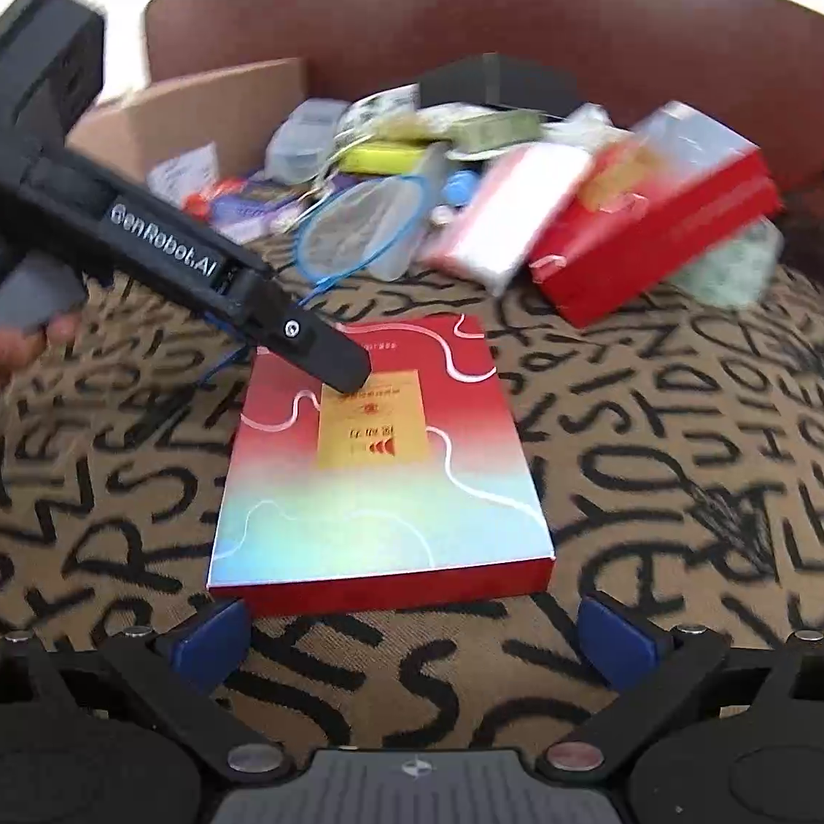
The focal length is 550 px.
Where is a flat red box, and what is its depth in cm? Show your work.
Location: (380, 462)
Edge pixels: (226, 483), (522, 450)
Span in the image = sqrt((522 - 226)**2 + (483 - 450)**2) = 298 px
True span ~ 9.1 cm
Depth = focal length * true span / span in the image = 550 * 9.1 / 298 = 16.8 cm
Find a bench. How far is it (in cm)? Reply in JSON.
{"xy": [729, 470], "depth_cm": 19.6}
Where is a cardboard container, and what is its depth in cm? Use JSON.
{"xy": [198, 119], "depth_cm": 36.0}
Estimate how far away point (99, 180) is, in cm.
11.5
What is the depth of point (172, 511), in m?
0.19
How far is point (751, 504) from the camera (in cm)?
18.4
